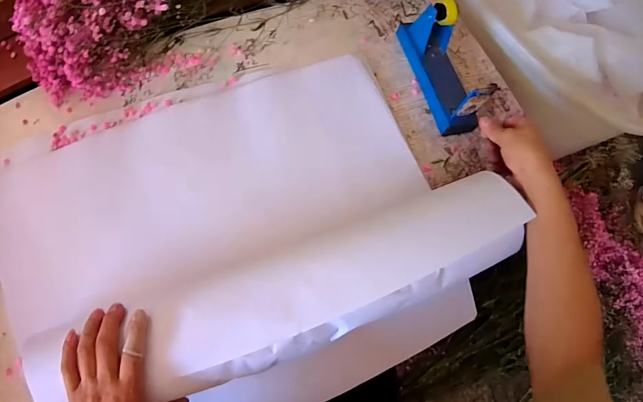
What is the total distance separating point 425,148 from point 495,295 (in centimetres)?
70.2

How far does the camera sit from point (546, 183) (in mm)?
447

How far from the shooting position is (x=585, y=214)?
1.075 meters

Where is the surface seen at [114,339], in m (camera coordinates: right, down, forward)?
(-0.202, 0.136, 0.364)

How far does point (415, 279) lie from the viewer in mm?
438

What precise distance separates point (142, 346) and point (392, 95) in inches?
19.50

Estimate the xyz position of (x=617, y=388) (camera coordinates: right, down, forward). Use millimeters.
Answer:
(956, 601, 1019)

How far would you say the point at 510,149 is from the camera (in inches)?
19.37

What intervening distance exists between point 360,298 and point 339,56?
0.391 m

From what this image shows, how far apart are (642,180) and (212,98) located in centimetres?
190.6

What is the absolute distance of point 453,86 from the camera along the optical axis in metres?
0.636

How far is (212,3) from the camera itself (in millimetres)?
641

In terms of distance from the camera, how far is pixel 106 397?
33.1 centimetres

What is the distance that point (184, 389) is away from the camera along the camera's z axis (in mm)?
382

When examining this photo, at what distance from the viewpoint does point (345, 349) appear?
18.70 inches

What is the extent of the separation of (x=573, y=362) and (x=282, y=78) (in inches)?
20.73

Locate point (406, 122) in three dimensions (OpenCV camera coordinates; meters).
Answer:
(0.128, -0.118, 0.627)
